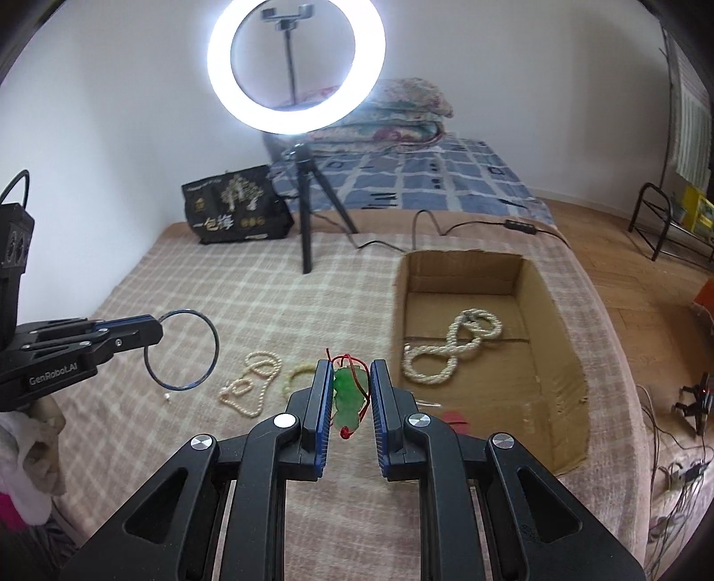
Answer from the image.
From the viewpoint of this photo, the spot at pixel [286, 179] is 86.6 centimeters away.
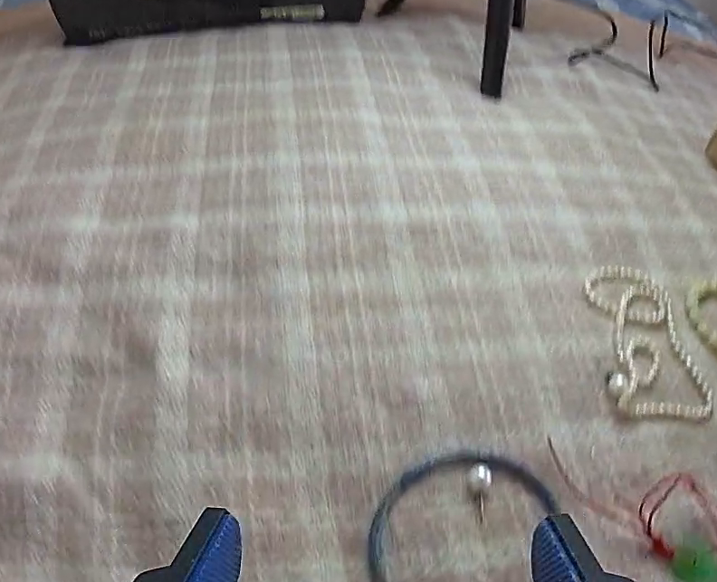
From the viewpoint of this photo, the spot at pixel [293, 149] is 28.3 centimeters away.
